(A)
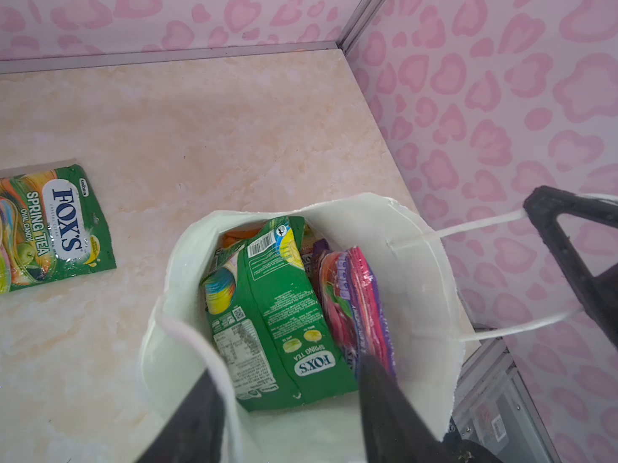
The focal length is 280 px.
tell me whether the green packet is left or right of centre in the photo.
Left
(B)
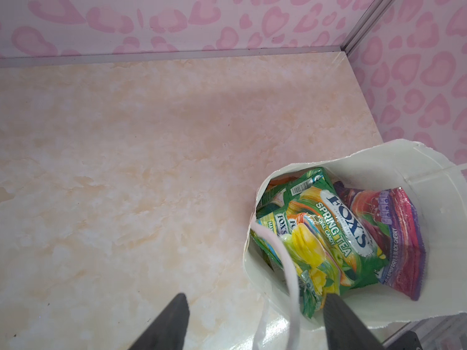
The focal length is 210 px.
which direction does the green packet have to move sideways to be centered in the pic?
Left
